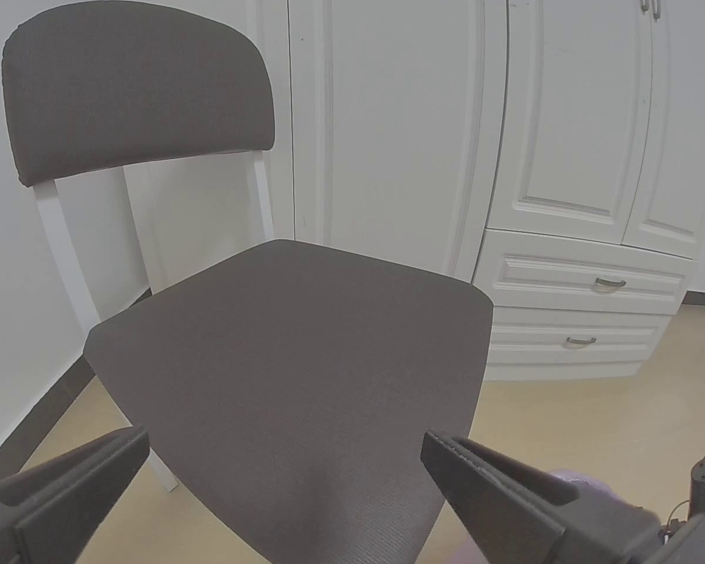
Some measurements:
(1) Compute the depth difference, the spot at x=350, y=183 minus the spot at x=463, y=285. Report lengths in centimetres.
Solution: About 17.2 cm.
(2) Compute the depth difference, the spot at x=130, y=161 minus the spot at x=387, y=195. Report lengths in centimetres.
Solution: About -32.1 cm.
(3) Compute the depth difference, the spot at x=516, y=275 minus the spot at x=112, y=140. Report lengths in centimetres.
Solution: About 44.4 cm.
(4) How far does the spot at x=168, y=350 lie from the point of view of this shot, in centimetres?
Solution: About 24.4 cm.
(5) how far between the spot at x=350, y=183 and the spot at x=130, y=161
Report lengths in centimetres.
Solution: About 40.0 cm.
